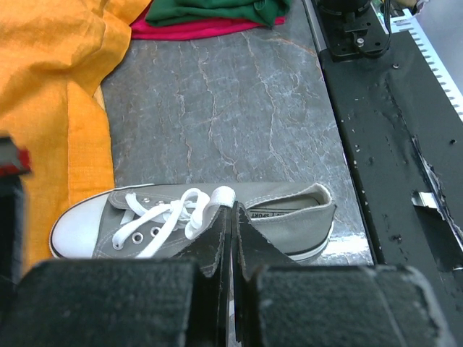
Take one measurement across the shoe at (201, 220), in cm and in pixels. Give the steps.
Physical size ≈ 23.9 cm
Edge pixels: (59, 218), (332, 222)
Size in pixels = √((332 - 59)² + (222 - 218)²) = 273 px
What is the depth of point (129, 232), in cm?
21.9
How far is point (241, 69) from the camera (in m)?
0.37
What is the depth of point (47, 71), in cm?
30.9
